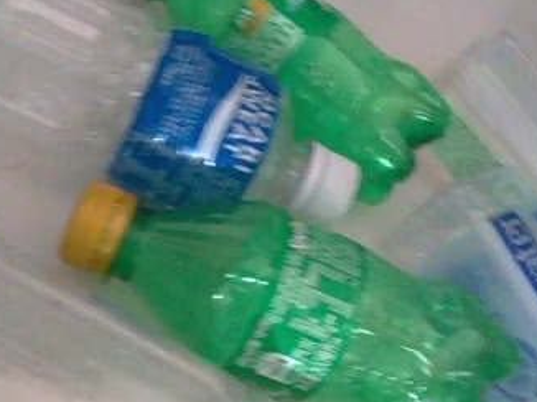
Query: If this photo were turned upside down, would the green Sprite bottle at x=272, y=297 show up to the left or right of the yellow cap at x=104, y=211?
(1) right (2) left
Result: (2) left
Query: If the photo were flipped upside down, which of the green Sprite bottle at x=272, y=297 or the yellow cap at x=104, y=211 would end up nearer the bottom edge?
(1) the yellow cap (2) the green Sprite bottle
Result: (1) the yellow cap
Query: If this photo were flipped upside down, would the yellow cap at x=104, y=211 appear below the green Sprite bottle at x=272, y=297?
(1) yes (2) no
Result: (1) yes
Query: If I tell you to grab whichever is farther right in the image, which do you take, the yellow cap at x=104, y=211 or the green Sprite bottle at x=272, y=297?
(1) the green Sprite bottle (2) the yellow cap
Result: (1) the green Sprite bottle
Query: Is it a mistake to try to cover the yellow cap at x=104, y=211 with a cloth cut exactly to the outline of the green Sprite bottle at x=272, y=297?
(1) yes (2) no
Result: (2) no
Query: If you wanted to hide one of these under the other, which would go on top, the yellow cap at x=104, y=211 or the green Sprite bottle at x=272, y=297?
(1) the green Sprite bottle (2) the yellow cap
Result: (1) the green Sprite bottle
